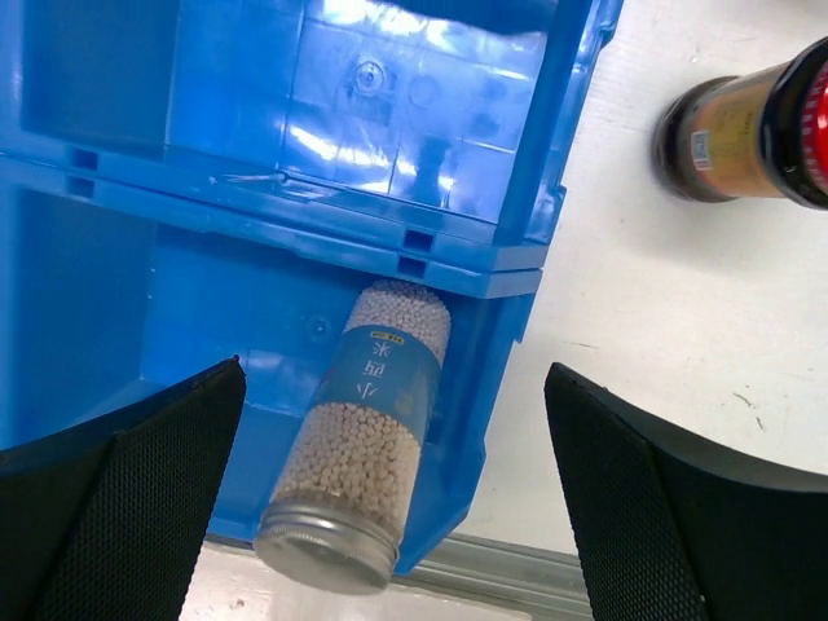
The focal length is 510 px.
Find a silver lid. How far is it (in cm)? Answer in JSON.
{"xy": [329, 549], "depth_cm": 18.5}
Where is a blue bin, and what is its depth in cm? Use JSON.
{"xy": [381, 126], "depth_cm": 29.3}
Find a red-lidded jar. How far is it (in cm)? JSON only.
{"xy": [738, 136], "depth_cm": 21.6}
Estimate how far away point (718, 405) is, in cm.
33.5
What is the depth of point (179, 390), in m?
0.12
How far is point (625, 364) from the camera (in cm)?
33.0
